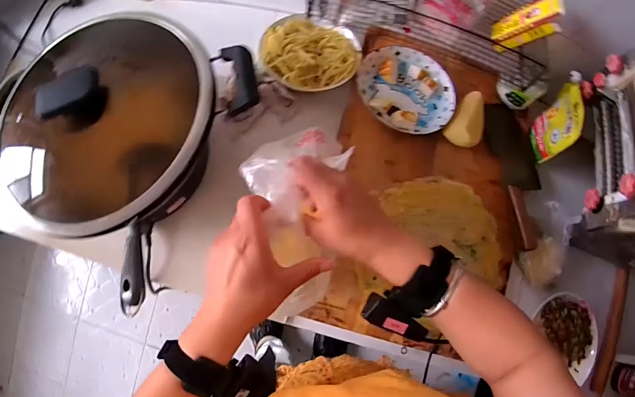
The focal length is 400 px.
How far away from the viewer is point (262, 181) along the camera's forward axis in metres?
0.439

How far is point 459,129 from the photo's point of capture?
0.658 metres

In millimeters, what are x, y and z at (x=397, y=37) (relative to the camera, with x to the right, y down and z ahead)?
(162, -317, 722)

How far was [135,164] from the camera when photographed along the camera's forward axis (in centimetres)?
48.3

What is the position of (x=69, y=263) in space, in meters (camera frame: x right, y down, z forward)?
(-0.986, 0.231, 1.344)

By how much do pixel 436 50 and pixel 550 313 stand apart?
53.4 centimetres

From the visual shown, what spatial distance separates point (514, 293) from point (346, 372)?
0.427 metres

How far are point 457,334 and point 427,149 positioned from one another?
395 millimetres

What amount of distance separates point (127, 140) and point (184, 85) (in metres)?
0.124

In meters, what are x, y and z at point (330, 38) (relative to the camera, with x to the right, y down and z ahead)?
(0.034, -0.308, 0.722)

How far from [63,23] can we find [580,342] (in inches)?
51.71

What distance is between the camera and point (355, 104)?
69.2cm

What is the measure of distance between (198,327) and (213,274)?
51 millimetres

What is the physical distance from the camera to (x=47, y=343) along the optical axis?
1.216 metres

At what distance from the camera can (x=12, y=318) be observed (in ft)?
4.035

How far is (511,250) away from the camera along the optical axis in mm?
666

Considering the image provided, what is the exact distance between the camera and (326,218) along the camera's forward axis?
0.370 meters

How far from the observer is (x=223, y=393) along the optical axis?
34.0 cm
